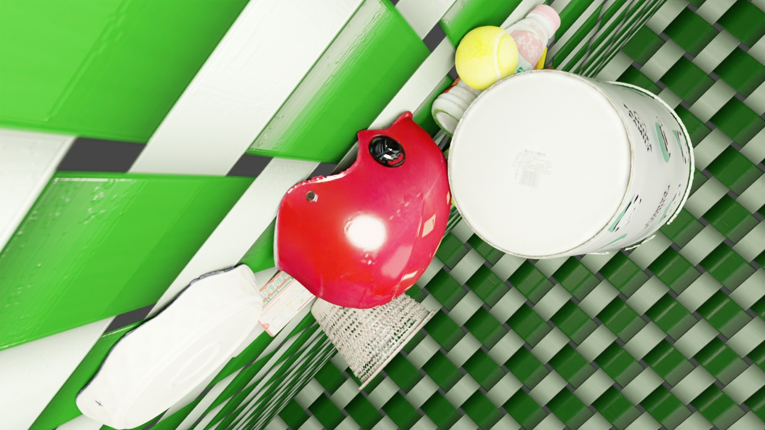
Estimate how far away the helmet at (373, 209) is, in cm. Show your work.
Edge pixels: (277, 268), (433, 140)
Real size ~ 22.5 cm
Apparent size = sqrt((433 - 277)**2 + (268 - 140)**2) = 202 px
Focal length ~ 550 px
Distance = focal length * real size / apparent size = 550 * 22.5 / 202 = 61.3 cm
